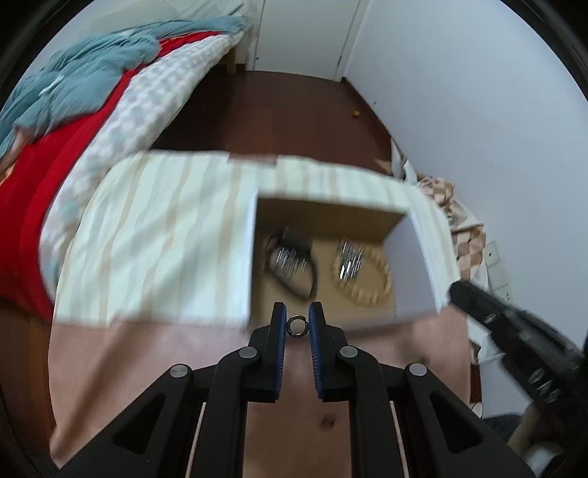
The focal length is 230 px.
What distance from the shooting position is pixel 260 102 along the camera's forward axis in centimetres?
125.9

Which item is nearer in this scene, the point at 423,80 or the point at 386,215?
the point at 386,215

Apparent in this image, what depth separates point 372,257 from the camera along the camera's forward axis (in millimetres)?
274

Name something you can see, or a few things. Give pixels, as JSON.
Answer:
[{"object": "little ring", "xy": [297, 327]}]

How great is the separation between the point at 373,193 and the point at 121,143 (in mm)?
464

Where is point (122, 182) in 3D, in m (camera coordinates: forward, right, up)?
(0.251, -0.256, 0.100)

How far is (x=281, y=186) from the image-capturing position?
299mm

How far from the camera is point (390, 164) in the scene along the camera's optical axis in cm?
82.0

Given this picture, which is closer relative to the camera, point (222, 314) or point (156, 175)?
point (222, 314)

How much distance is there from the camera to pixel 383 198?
13.10 inches

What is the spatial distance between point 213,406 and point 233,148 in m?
1.10

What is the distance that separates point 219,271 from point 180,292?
0.05 meters

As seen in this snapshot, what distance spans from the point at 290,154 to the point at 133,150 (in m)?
0.82

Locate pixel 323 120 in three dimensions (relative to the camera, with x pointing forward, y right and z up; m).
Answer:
(1.265, 0.176, 0.823)

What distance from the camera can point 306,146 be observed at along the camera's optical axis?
42.87 inches

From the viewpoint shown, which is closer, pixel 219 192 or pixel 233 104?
pixel 219 192

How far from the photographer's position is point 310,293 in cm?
23.4

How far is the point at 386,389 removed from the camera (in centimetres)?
5.9
